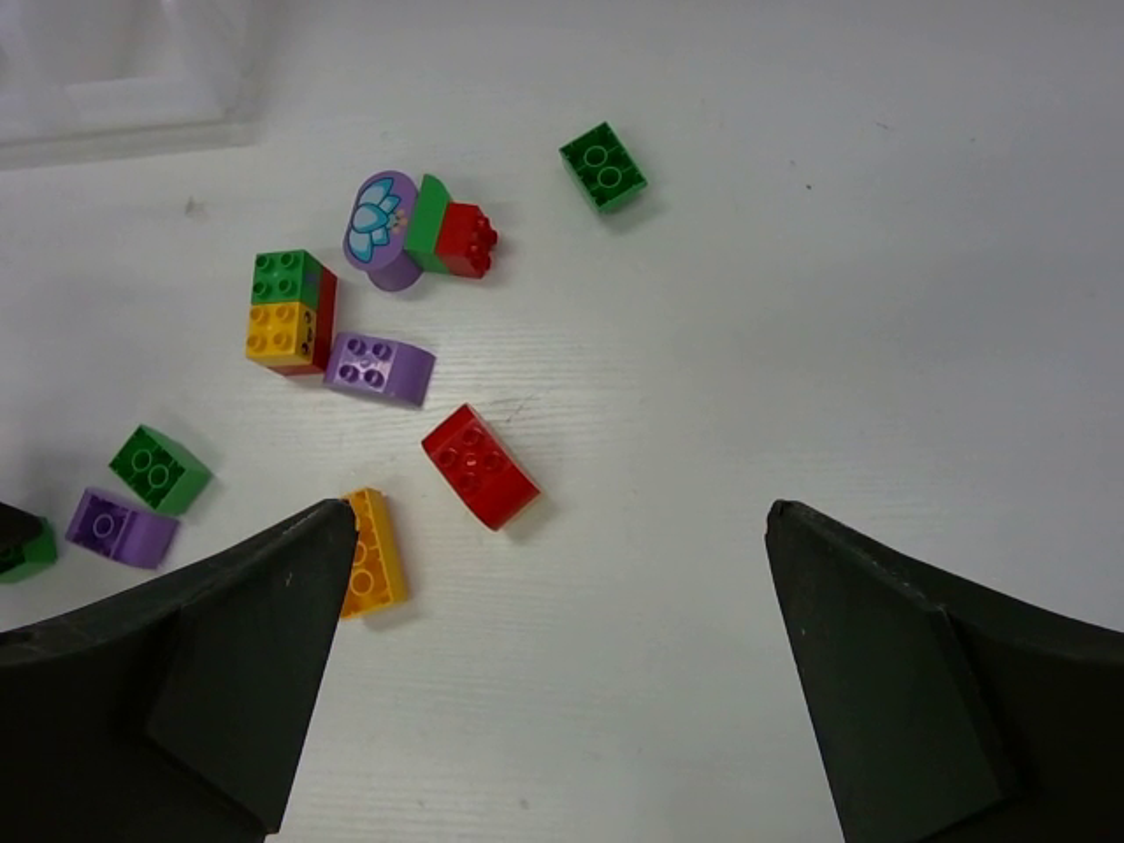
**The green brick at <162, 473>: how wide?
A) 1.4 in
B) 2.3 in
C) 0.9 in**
A

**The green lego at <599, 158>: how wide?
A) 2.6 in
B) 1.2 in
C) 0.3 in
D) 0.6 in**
B

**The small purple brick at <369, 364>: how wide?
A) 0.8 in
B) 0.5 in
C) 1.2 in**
C

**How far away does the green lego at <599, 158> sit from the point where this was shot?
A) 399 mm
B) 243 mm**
A

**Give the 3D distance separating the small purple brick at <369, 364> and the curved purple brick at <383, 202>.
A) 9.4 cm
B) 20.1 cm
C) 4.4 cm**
A

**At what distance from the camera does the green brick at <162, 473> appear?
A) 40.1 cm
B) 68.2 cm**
A

